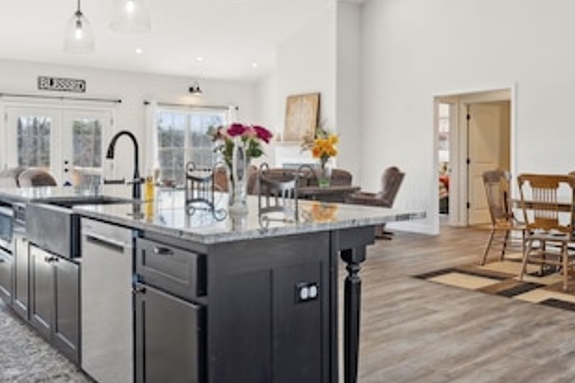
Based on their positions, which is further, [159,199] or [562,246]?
[562,246]

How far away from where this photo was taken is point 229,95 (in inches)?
441

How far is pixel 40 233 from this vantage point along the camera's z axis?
10.9 ft

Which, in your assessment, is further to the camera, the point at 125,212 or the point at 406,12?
the point at 406,12

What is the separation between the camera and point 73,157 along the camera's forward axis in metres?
9.21

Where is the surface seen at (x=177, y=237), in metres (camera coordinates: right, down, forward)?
(-0.39, 0.16, 2.05)

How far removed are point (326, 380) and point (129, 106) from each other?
8285 millimetres

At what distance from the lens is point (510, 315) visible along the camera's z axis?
4354 millimetres

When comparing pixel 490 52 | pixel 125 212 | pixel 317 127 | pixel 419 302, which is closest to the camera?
pixel 125 212

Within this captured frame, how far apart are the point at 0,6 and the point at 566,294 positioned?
6.77 metres

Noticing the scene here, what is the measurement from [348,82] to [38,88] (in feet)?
15.9

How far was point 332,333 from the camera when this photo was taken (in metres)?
2.35

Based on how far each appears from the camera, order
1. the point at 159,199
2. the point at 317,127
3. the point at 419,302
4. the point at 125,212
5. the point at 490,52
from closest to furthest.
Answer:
the point at 125,212
the point at 159,199
the point at 419,302
the point at 490,52
the point at 317,127

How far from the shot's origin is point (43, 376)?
302 cm

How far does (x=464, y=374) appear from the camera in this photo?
10.4ft

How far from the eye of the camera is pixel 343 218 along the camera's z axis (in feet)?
7.72

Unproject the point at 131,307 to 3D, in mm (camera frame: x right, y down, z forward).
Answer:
(-654, 480, 2418)

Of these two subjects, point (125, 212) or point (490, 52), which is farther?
point (490, 52)

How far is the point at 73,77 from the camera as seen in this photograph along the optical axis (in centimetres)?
915

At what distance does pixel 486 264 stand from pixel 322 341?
4310 mm

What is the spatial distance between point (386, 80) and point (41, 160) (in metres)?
5.49

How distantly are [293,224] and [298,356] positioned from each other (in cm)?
50

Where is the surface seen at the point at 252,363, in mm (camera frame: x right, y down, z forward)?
(-131, 605, 2097)
